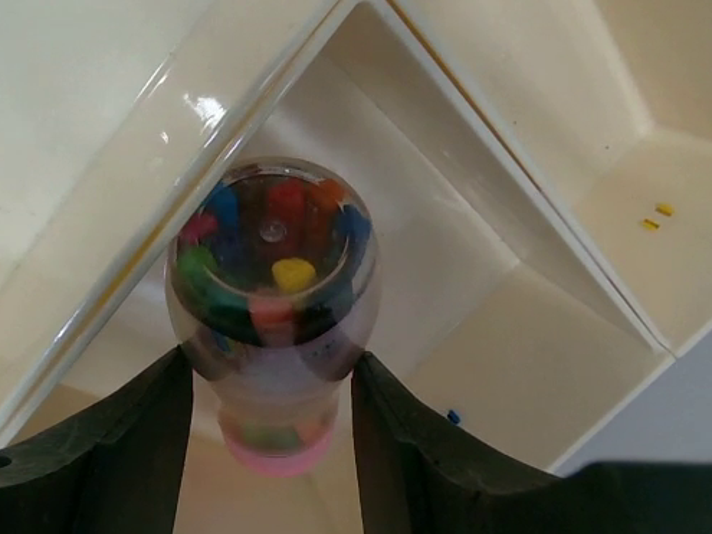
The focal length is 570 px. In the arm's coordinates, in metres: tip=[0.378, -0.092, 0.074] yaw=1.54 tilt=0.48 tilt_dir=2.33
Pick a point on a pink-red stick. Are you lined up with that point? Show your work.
Pink-red stick: pixel (274, 320)
Where the gripper would land: (270, 362)
Error right in the image ≈ -0.006 m
Error up in the image ≈ 0.029 m
Image right, in the arm's axes = (cos(yaw), sin(yaw)) = (cos(1.54), sin(1.54)) = (0.031, 1.000)
Image up, in the arm's axes = (-sin(yaw), cos(yaw)) = (-1.000, 0.031)
Move = error right × image right + error up × image up = -0.006 × (0.031, 1.000) + 0.029 × (-1.000, 0.031) = (-0.029, -0.005) m
Goal = tip + move = (0.378, -0.092) + (-0.029, -0.005) = (0.349, -0.097) m
Length of the move = √((-0.029)² + (-0.005)²) = 0.029 m
Lined up (within 0.02 m)? 0.029 ≥ 0.02, so no
